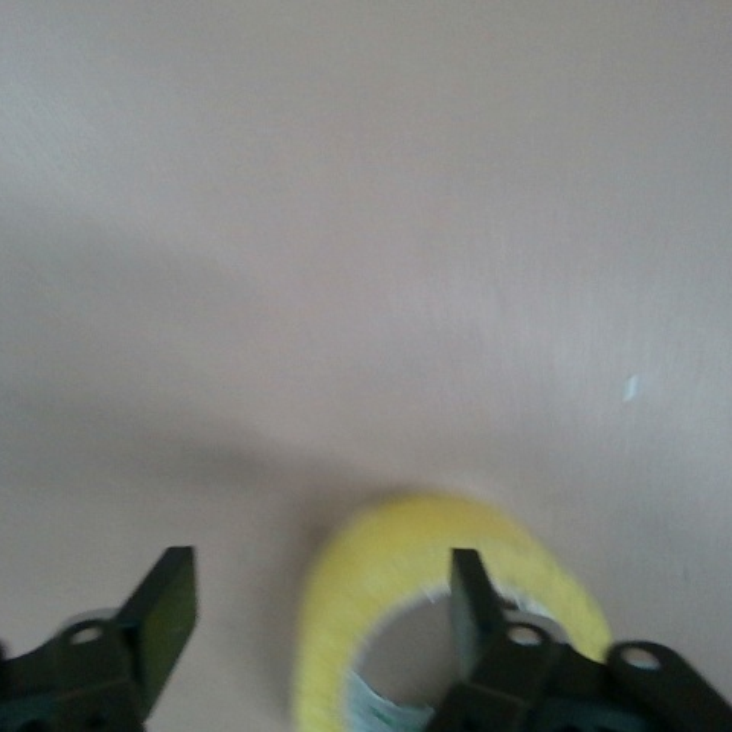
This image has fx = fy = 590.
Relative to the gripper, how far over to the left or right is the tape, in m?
0.020 m to the right
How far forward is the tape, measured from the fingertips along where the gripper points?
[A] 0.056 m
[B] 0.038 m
B
